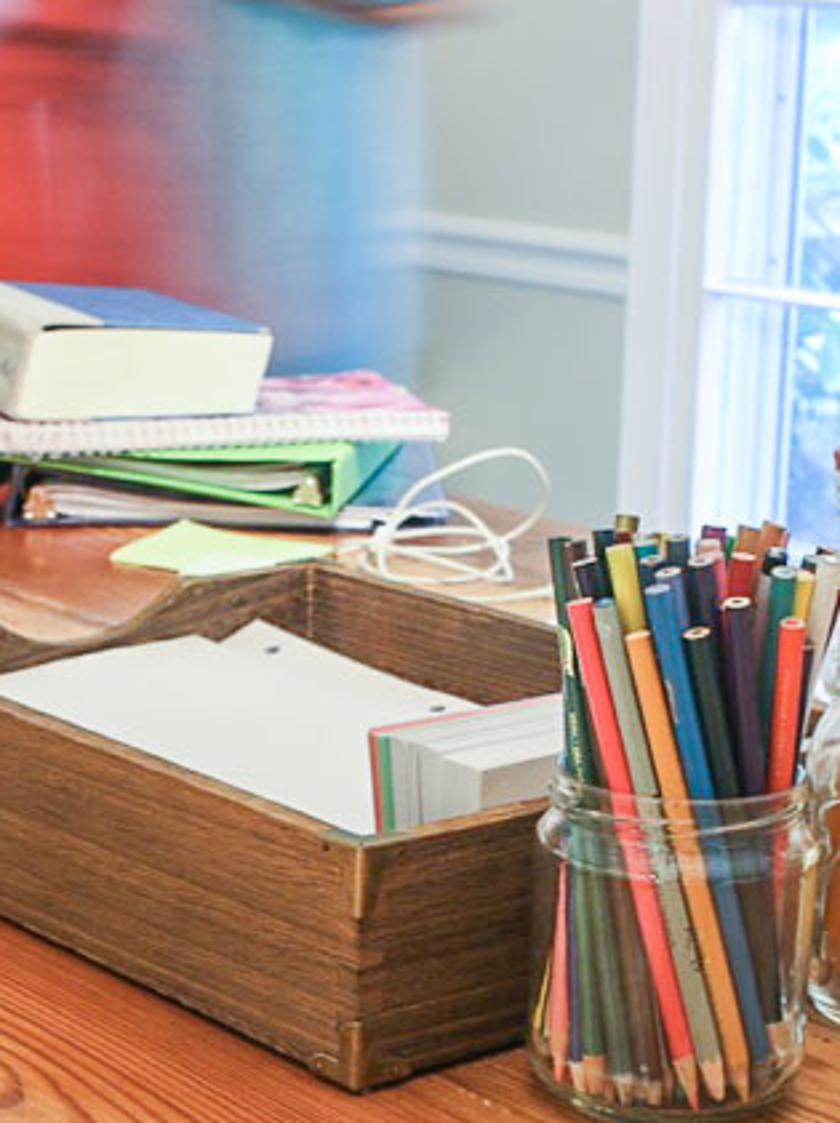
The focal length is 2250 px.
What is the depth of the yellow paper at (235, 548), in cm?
167.1
